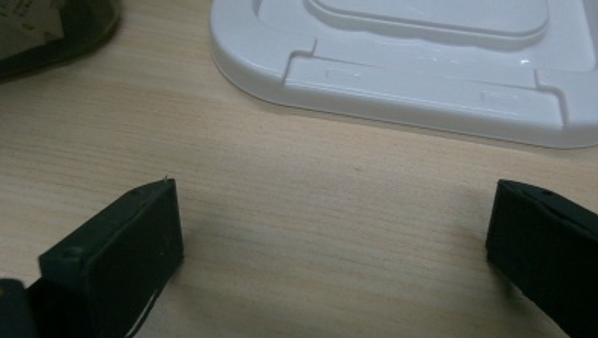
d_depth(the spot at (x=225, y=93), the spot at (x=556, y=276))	2.4 inches
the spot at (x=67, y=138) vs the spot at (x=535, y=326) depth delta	1.2 inches
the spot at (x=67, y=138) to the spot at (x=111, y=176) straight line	1.0 inches
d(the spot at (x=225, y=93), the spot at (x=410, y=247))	3.4 inches
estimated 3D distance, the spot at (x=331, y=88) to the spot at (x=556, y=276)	3.1 inches
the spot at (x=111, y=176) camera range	4.3 inches
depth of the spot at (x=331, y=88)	4.4 inches
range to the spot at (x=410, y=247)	3.8 inches
